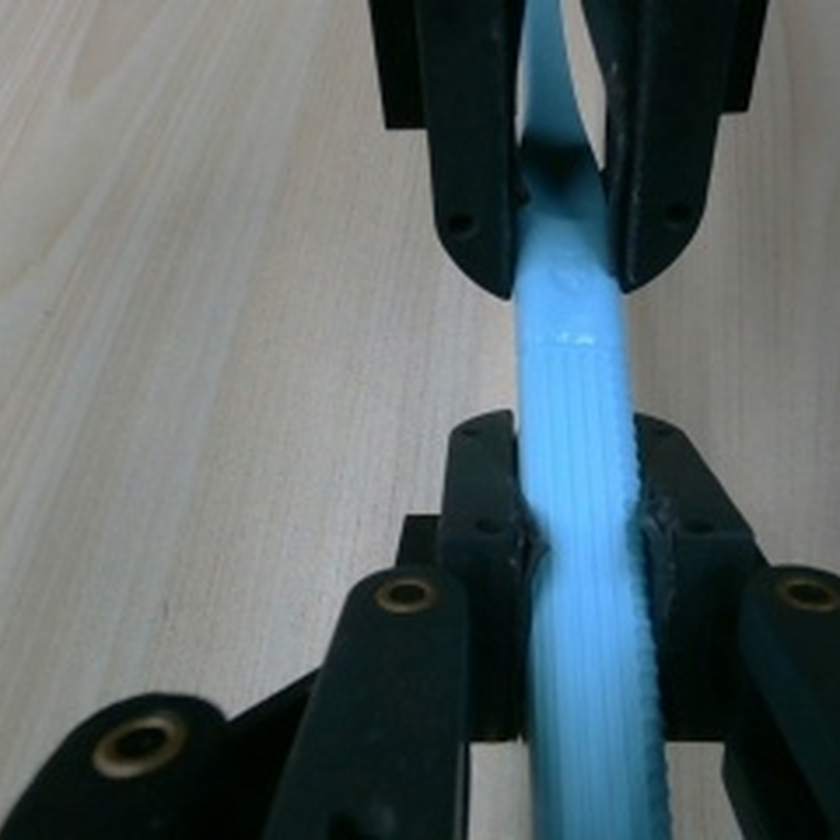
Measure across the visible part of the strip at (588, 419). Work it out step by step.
True size ≈ 1.3 cm
Opposite edges: (521, 422), (633, 418)
Size in the image = √((633 − 521)² + (422 − 418)²) = 112 px
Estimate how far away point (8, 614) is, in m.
0.137
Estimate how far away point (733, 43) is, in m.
0.084
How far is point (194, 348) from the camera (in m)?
0.159
